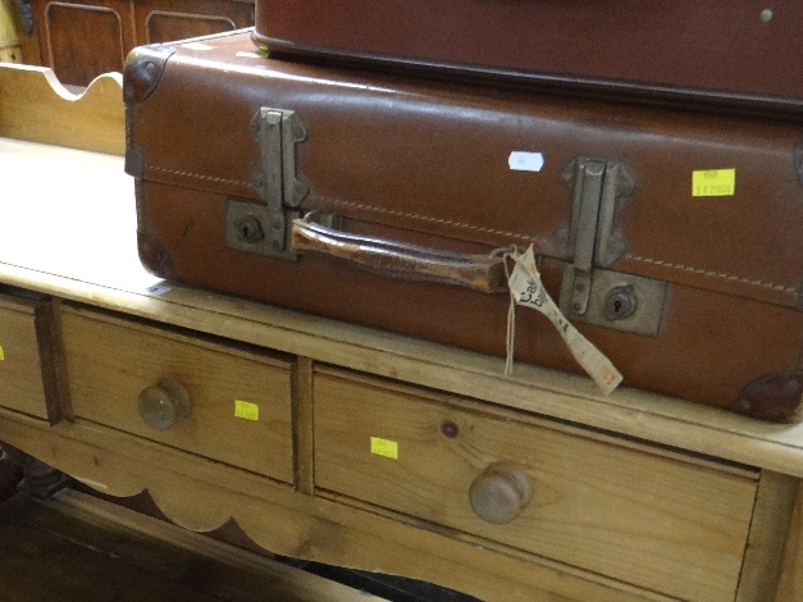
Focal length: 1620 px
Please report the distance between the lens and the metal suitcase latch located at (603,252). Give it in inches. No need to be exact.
50 inches.
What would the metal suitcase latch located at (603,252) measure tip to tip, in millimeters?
139 millimeters.
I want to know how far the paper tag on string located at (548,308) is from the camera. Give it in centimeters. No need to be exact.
129 centimeters.
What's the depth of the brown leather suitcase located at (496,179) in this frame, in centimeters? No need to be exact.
130 centimeters.
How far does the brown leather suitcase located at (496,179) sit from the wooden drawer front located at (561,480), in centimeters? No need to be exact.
25 centimeters.
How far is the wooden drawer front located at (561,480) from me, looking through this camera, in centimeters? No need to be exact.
135 centimeters.
